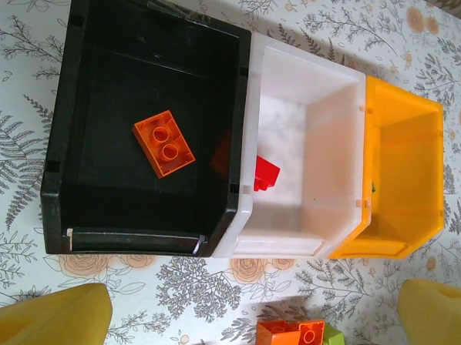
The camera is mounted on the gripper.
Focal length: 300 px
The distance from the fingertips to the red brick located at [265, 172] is 7.6 in.
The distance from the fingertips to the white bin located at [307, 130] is 10.7 in.
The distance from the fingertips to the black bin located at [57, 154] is 5.7 in.
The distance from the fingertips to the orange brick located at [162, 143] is 7.4 in.
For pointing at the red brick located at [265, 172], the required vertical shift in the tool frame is down.
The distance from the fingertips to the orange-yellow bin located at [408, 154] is 13.0 in.
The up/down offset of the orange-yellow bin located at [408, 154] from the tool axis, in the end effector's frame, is 2.0 in down.
